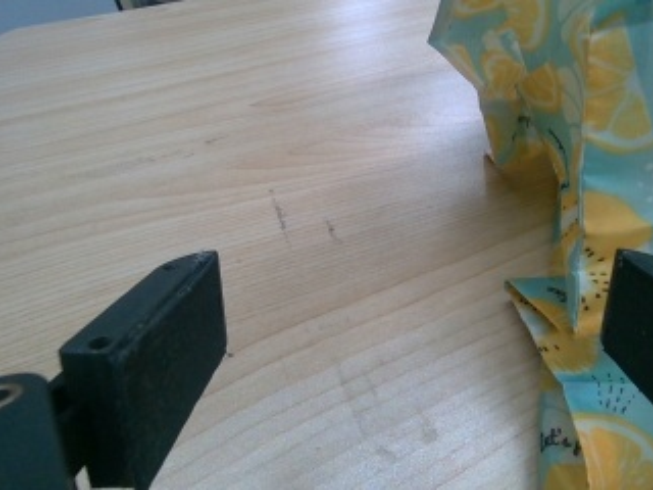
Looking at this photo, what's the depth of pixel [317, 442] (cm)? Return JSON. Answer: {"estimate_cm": 15.1}
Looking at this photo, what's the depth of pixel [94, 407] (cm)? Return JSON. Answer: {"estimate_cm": 6.3}
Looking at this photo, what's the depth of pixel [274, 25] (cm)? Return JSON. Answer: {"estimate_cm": 35.4}
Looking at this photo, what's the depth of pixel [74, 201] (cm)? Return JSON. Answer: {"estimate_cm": 23.7}
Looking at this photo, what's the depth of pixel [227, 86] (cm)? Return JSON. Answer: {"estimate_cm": 30.0}
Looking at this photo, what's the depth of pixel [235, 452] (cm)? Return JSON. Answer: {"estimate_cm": 15.1}
